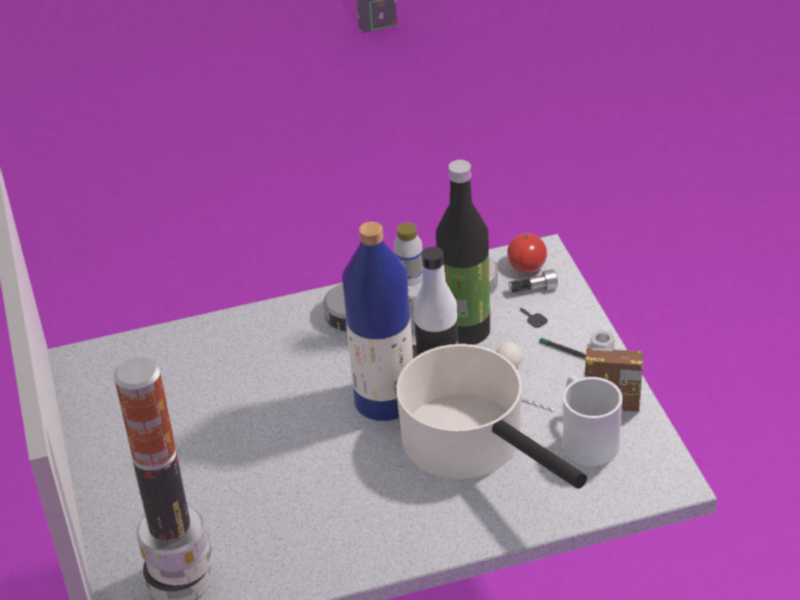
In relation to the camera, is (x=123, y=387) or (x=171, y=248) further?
(x=171, y=248)

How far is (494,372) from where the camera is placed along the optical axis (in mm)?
2268

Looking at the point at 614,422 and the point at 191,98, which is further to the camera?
the point at 191,98

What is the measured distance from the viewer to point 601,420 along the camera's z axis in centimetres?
214.8

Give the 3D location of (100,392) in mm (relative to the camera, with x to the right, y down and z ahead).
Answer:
(-438, 135, 2366)

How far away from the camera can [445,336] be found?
7.433 feet

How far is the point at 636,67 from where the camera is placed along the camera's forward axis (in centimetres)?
423.8

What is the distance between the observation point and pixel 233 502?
218.6cm

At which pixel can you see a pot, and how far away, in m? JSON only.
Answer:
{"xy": [466, 402], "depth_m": 2.304}

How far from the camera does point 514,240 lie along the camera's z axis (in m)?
2.501

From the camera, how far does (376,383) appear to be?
2243mm

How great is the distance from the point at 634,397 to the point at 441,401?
0.273 m

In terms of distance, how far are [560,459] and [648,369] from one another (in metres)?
1.346

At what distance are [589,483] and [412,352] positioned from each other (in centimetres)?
34.8

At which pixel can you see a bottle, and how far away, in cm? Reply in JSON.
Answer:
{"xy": [376, 324], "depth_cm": 217.2}

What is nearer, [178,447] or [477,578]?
[178,447]

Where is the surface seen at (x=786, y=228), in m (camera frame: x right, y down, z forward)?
(0.882, -0.163, 3.693)

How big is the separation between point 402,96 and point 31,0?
1223mm

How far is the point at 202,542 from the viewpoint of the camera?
201.6 centimetres
